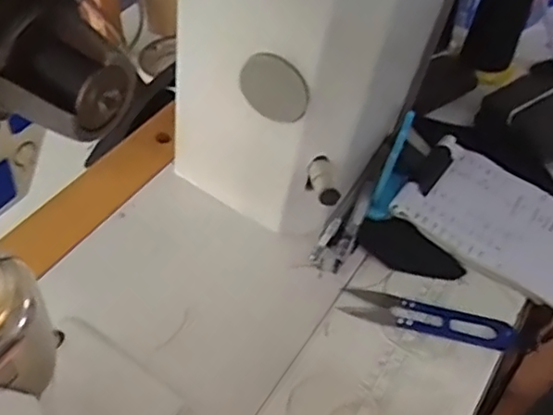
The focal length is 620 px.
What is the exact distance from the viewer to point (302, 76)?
14.66 inches

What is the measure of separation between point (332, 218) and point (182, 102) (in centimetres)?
14.5

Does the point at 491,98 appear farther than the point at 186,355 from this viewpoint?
Yes

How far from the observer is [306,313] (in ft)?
1.459

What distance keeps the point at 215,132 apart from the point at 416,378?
0.220 meters

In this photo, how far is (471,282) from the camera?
1.525 feet

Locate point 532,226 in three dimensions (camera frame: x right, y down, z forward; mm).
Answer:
(197, 15, 488)

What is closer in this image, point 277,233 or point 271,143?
point 271,143

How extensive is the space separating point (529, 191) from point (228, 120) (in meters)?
0.251

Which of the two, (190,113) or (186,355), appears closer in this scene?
(186,355)

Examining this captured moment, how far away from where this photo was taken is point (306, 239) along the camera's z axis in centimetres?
48.4

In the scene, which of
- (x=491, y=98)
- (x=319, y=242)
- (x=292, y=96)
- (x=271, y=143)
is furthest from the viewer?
(x=491, y=98)

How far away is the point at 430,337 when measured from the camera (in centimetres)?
43.3

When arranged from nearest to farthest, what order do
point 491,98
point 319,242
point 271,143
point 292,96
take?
1. point 292,96
2. point 271,143
3. point 319,242
4. point 491,98

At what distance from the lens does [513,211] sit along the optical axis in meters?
0.494

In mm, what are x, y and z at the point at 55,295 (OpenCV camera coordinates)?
(-150, 60, 411)

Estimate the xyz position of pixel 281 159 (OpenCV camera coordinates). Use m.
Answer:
(0.003, -0.034, 0.439)

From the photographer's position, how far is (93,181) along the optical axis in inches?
21.77

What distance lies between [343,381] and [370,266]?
10.0 cm

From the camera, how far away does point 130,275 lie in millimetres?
445

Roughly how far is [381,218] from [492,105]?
162 millimetres

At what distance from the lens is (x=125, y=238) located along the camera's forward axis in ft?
1.514

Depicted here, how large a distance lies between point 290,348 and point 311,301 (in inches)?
1.64
